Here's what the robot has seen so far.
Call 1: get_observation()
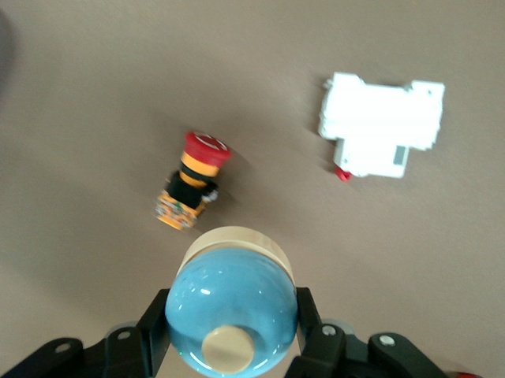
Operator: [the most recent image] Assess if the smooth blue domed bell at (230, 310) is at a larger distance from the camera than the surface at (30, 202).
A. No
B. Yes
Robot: A. No
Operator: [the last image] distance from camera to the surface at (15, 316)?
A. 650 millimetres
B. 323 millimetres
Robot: B. 323 millimetres
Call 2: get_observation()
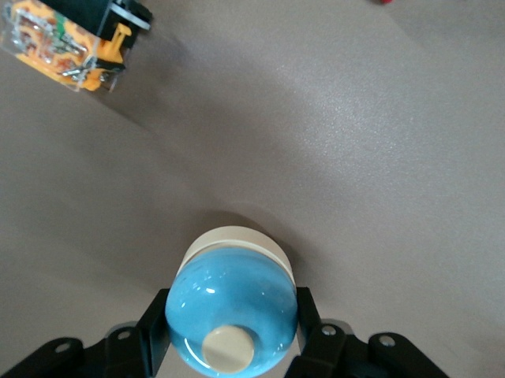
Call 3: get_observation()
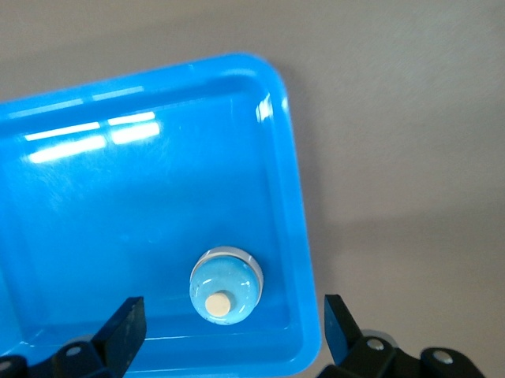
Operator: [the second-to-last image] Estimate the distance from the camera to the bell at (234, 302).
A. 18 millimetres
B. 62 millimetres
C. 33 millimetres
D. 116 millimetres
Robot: D. 116 millimetres
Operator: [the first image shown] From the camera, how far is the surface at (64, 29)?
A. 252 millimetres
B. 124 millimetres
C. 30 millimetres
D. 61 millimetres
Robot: A. 252 millimetres
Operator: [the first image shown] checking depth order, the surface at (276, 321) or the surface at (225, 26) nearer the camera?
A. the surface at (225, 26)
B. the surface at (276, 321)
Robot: B. the surface at (276, 321)
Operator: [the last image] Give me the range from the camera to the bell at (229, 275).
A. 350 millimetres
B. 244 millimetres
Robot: B. 244 millimetres
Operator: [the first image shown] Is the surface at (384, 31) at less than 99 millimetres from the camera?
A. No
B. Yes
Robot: A. No
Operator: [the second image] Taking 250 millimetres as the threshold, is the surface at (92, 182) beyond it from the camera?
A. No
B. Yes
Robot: A. No
